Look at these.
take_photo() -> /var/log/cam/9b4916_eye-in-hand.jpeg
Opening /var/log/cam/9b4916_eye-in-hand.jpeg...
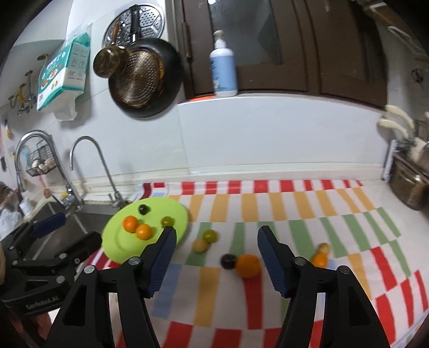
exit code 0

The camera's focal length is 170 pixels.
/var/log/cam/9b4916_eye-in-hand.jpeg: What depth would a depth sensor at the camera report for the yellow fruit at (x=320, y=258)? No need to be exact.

~21 centimeters

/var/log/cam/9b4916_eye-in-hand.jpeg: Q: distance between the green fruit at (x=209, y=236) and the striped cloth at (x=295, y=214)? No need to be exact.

~20 centimeters

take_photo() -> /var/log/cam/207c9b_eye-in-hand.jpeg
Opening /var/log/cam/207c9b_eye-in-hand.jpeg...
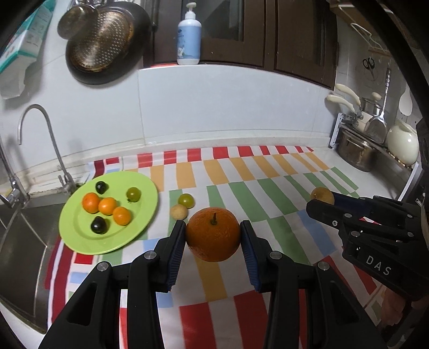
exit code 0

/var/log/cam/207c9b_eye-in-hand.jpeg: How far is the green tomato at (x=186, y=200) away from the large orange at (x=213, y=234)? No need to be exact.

~19 centimeters

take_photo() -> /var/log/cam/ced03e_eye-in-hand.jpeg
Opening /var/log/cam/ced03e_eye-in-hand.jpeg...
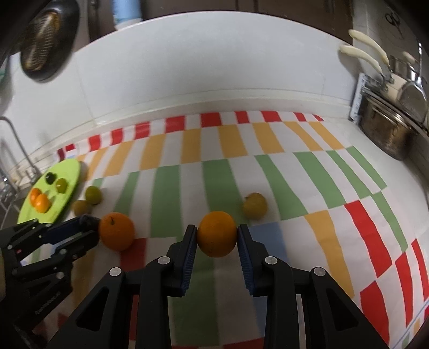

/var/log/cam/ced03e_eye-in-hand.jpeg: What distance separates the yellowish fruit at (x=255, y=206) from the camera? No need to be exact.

~16 centimeters

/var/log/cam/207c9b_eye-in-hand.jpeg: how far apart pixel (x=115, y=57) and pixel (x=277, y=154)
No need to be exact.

~51 centimeters

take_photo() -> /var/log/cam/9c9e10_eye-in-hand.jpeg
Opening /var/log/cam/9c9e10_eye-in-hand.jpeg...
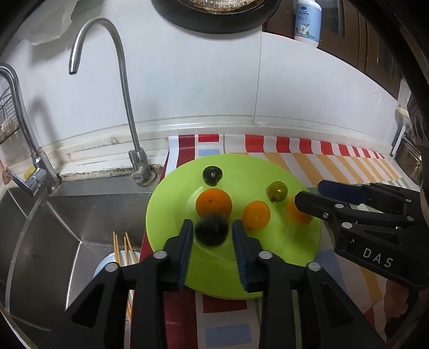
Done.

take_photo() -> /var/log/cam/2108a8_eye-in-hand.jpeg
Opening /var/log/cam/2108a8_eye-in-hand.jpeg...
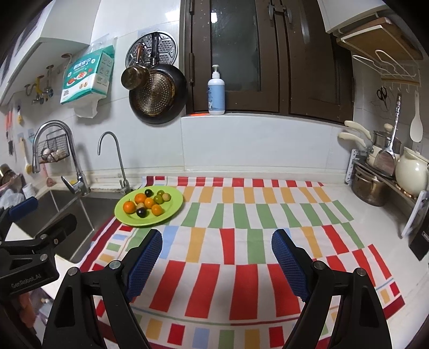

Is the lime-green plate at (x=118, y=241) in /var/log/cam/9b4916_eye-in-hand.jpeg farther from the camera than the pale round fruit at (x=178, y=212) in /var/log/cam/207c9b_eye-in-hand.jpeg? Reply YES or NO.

YES

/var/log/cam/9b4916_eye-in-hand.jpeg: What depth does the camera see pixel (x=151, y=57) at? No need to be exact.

~28 centimeters

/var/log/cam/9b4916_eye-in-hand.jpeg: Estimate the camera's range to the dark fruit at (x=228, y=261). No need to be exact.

~24 centimeters

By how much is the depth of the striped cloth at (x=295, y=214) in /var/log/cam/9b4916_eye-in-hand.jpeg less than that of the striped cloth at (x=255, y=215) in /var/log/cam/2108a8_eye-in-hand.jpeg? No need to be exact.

10 centimeters

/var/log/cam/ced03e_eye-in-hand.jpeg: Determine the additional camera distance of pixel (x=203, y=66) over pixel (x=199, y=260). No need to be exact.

~13 centimeters

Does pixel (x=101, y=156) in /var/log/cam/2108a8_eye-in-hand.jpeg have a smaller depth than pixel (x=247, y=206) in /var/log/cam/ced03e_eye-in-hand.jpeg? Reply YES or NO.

NO

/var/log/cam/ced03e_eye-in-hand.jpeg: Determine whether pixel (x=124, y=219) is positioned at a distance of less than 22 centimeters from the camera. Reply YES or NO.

YES

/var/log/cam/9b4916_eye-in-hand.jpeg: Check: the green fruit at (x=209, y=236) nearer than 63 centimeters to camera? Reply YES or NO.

YES

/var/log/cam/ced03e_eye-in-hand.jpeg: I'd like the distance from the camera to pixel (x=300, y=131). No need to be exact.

~29 centimeters

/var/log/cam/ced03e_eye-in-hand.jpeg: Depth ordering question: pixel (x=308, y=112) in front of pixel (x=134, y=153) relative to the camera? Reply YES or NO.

NO

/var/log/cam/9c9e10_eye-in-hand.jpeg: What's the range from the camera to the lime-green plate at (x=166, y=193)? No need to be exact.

~21 centimeters

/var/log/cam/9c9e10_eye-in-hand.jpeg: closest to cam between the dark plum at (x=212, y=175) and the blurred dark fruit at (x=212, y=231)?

the blurred dark fruit

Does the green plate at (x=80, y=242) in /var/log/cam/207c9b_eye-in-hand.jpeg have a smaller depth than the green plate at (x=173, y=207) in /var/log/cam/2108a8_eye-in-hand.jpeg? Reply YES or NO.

YES

